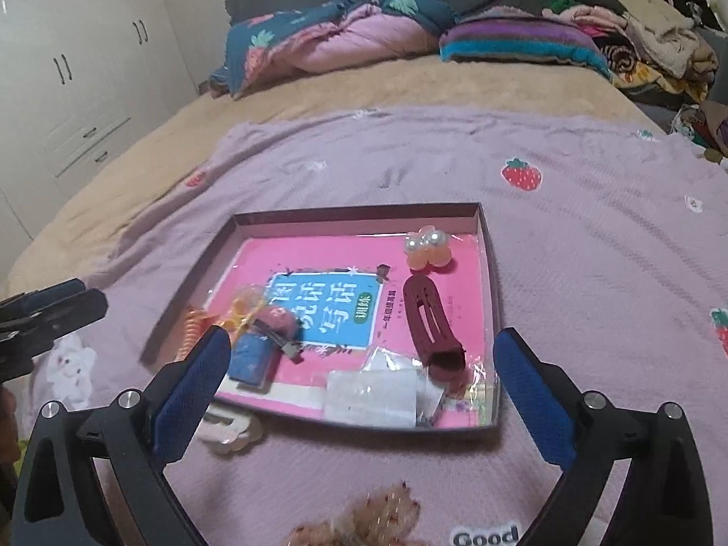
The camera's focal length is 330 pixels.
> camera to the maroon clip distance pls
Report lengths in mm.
212 mm
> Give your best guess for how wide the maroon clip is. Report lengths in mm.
31 mm
